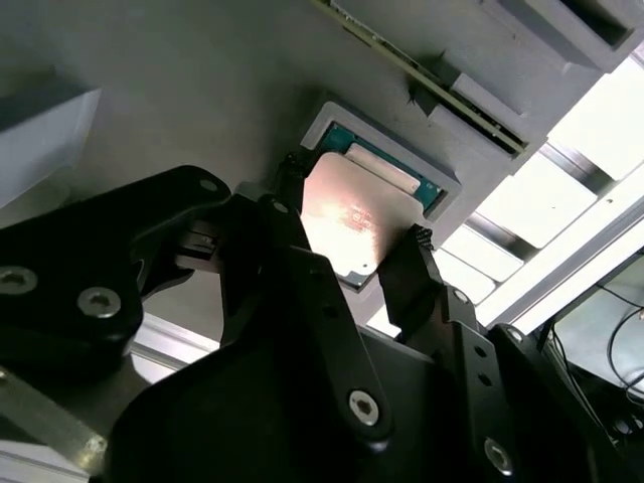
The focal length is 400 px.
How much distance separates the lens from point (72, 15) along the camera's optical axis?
0.408ft

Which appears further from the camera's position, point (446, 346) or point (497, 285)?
point (497, 285)

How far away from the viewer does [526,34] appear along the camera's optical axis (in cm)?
12.3

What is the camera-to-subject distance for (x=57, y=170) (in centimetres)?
15.3

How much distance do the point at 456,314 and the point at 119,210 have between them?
0.285 feet

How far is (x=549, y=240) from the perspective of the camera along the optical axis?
176 mm

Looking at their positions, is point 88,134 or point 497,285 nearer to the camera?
point 88,134

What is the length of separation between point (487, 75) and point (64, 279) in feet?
0.43

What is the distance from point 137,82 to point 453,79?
0.10 meters

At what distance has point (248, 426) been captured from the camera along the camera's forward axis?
61mm

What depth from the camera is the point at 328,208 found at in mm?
143

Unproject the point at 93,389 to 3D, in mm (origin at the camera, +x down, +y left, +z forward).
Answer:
(23, 35, 60)

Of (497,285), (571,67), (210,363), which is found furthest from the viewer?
(497,285)

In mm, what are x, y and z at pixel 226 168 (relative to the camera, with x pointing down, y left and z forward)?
(-27, 35, 152)

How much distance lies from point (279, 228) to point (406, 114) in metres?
0.07

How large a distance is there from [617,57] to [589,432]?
9.5 centimetres

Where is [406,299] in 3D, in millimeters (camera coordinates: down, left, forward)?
(20, -29, 134)

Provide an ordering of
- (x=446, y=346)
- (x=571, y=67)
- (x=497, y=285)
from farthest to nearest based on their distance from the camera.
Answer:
(x=497, y=285) → (x=571, y=67) → (x=446, y=346)

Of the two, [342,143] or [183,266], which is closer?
[183,266]

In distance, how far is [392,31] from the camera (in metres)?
0.12

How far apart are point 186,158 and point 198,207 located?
61mm

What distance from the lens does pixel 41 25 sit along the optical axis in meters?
0.13

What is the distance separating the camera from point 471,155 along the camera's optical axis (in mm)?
145
